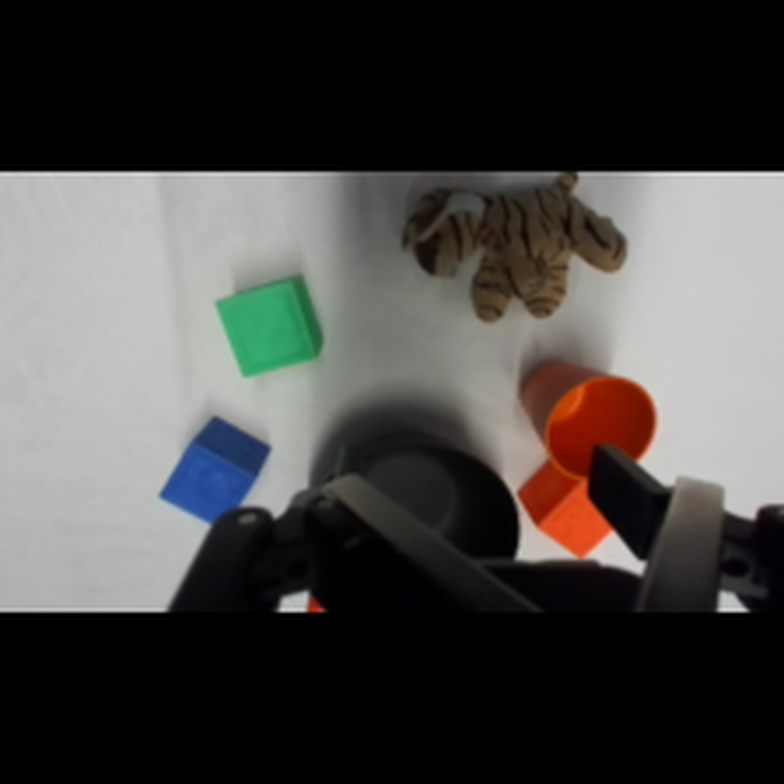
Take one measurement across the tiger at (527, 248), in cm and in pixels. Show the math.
Real size ≈ 12.7 cm
Opposite edges: (420, 263), (621, 236)
Apparent size = √((621 - 420)² + (263 - 236)²) = 203 px
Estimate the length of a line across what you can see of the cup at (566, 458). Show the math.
Real size ≈ 13.6 cm
Opposite edges: (536, 524), (605, 375)
Apparent size = √((605 - 536)² + (524 - 375)²) = 164 px
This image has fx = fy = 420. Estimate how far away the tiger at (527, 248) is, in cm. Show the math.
Depth = focal length × real size / apparent size = 420 × 12.7 / 203 = 26.3 cm
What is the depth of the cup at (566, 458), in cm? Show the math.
Depth = focal length × real size / apparent size = 420 × 13.6 / 164 = 34.8 cm
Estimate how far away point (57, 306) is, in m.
0.33
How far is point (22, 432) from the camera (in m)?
0.36
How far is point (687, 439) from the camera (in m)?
0.39
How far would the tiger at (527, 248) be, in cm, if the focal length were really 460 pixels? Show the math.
Depth = focal length × real size / apparent size = 460 × 12.7 / 203 = 28.8 cm
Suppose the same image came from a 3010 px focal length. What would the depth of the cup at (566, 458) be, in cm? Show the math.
Depth = focal length × real size / apparent size = 3010 × 13.6 / 164 = 249.6 cm
